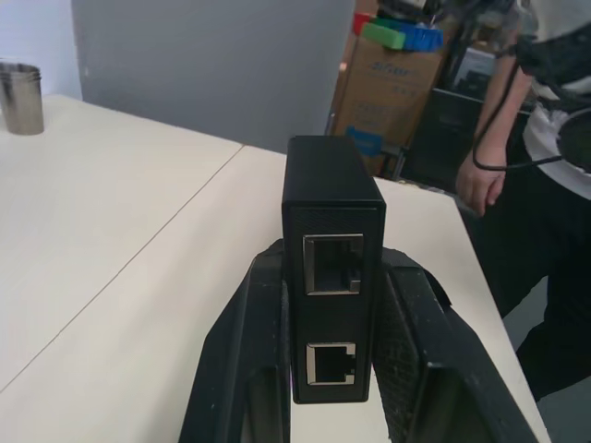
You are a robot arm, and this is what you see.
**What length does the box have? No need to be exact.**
7 centimeters

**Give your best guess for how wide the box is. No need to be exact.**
2 centimeters

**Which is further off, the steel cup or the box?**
The steel cup

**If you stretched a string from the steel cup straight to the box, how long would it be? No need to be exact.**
68 centimeters

